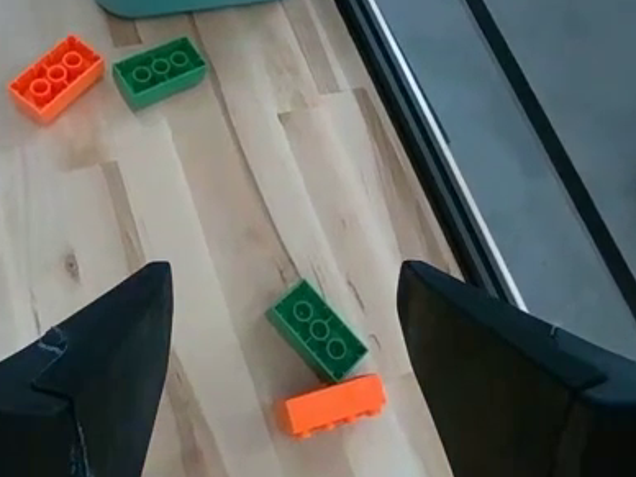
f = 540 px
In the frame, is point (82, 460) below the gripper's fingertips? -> Yes.
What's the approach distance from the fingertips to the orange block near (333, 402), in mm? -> 164 mm or so.
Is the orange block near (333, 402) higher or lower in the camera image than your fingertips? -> In the camera image, the orange block near (333, 402) appears lower than the fingertips.
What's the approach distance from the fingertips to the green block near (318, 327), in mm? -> 208 mm or so.
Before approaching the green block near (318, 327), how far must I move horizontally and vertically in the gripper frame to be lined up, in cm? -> You'd move 3.6 cm right and 15.1 cm down.
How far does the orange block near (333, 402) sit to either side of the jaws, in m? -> Best guess: 0.041 m right.
